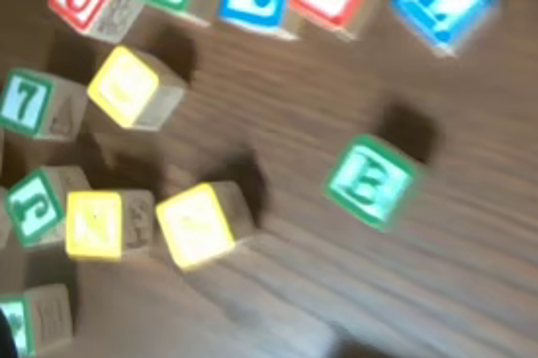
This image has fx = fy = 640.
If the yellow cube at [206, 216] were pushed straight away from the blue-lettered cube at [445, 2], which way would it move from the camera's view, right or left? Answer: left
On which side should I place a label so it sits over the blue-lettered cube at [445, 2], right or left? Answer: right
